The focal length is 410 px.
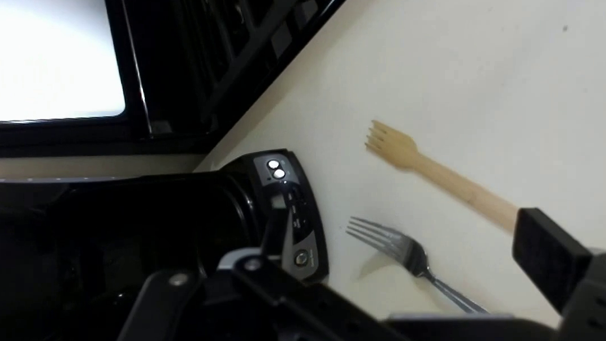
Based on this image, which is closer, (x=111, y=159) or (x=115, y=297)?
(x=115, y=297)

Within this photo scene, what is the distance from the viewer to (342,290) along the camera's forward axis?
0.395m

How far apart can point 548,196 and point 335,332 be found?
0.708 feet

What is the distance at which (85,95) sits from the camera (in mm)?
501

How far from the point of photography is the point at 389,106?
34.1 cm

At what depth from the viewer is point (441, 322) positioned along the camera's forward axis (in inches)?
3.62

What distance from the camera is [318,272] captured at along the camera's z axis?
406 millimetres

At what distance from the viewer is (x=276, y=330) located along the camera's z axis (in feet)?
0.321

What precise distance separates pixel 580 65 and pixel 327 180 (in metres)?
0.235

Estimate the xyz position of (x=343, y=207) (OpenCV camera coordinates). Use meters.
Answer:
(0.039, 0.035, 0.391)

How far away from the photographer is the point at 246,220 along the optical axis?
423 millimetres

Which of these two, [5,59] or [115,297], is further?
[5,59]

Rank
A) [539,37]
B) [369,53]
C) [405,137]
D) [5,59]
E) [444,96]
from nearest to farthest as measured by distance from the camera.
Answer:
[539,37] < [444,96] < [405,137] < [369,53] < [5,59]

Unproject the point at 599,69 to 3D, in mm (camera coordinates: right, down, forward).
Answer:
(162, -55, 219)

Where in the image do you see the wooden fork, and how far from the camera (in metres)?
(444, 177), 0.301 metres

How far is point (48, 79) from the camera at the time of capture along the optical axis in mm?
492

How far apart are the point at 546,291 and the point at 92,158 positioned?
0.564 metres

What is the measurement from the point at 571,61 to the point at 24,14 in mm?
572
